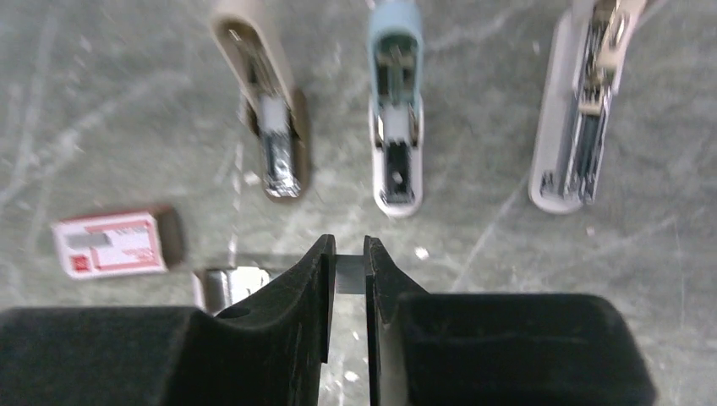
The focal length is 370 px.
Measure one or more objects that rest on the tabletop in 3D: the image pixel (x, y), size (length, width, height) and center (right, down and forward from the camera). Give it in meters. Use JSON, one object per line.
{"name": "red and white box", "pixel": [145, 240], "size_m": [0.074, 0.040, 0.017], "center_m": [-0.149, 0.024, 0.232]}

